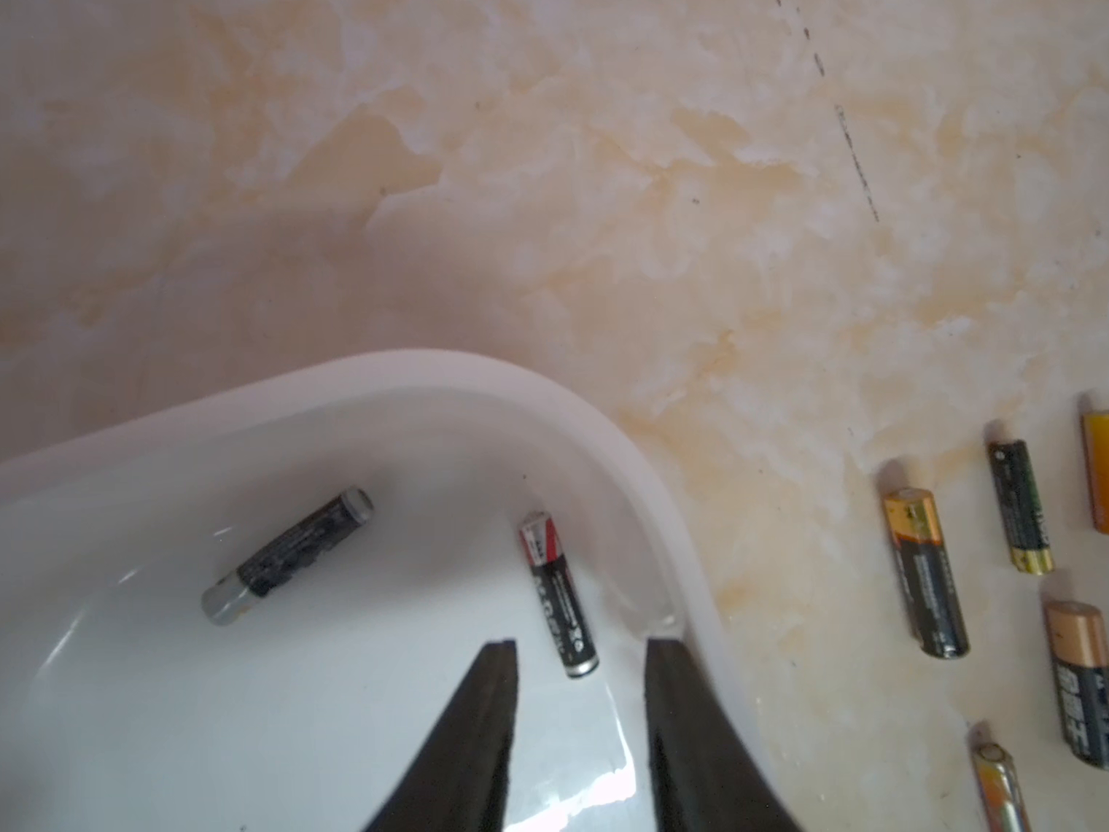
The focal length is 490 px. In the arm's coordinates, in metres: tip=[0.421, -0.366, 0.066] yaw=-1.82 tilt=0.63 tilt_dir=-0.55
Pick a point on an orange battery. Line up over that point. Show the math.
Orange battery: at (1103, 426)
Spot straight below the gripper: (545, 604)
Offset right in the image ≈ 0.210 m
Offset up in the image ≈ 0.046 m
Image right, in the arm's axes = (cos(yaw), sin(yaw)) = (cos(-1.82), sin(-1.82)) = (-0.247, -0.969)
Image up, in the arm's axes = (-sin(yaw), cos(yaw)) = (0.969, -0.247)
Move = offset right × image right + offset up × image up = 0.210 × (-0.247, -0.969) + 0.046 × (0.969, -0.247) = (-0.007, -0.215) m
New position = tip + move = (0.421, -0.366) + (-0.007, -0.215) = (0.414, -0.581) m
Length of the move = √((-0.007)² + (-0.215)²) = 0.215 m
Already lined up (within 0.02 m)? 0.215 ≥ 0.02, so no
